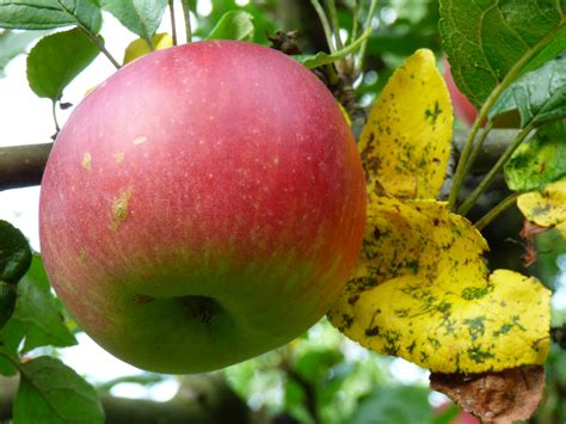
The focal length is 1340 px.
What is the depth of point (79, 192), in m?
0.31
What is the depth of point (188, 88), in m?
0.31
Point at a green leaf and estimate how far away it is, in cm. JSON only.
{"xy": [40, 311], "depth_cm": 40.1}
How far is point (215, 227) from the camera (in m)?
0.30
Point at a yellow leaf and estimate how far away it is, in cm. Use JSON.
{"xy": [438, 295], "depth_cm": 33.9}
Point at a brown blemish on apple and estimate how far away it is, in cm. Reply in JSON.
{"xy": [120, 209], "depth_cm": 29.9}
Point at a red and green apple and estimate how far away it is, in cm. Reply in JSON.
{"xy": [202, 206], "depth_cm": 29.7}
